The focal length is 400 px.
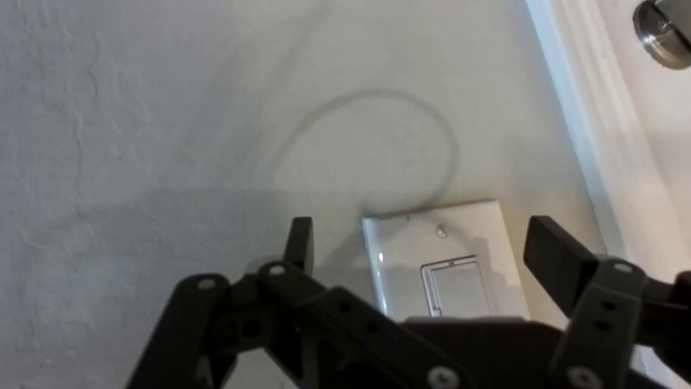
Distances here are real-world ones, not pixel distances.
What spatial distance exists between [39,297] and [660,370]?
30.3 centimetres

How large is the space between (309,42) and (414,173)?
3.63 inches

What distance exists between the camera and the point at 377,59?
0.23 meters

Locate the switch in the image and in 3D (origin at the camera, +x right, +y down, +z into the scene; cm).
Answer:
[397, 260], at (2.4, 3.1, 19.5)

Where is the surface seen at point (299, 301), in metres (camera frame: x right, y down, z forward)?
(-0.012, 0.026, 0.097)

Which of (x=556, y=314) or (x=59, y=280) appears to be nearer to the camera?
(x=59, y=280)

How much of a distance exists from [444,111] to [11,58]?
0.707 feet

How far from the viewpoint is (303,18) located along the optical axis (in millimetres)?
222

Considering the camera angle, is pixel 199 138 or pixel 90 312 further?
pixel 199 138

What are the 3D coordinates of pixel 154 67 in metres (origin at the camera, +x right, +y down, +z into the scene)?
(-0.096, -0.064, 0.196)

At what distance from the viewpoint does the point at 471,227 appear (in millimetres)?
209

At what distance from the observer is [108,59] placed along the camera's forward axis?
192mm

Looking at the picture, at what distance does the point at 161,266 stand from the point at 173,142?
0.06 metres

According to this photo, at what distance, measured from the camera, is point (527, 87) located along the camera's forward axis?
248mm

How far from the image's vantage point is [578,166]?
24.3 cm

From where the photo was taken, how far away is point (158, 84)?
0.20 metres

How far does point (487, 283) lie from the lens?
0.663 ft

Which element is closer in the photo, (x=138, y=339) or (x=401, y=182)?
(x=138, y=339)
